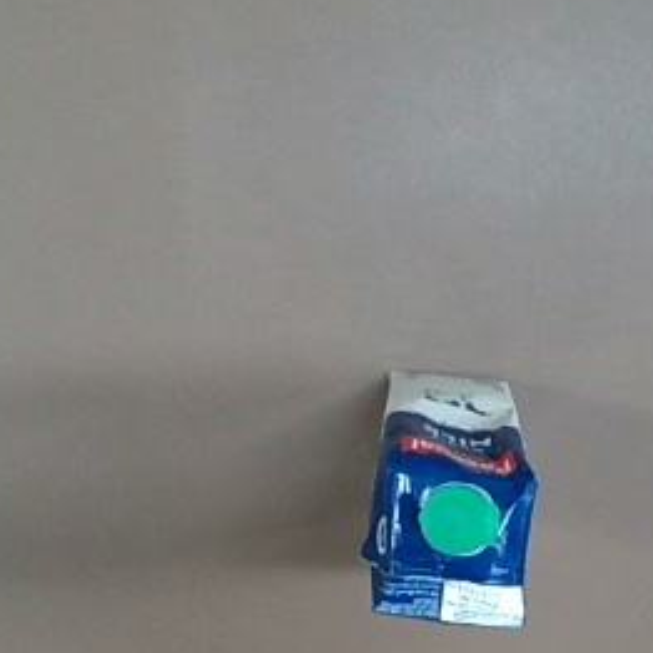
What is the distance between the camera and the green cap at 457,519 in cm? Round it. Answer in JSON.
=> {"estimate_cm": 43}
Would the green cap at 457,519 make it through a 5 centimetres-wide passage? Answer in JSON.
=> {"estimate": true}
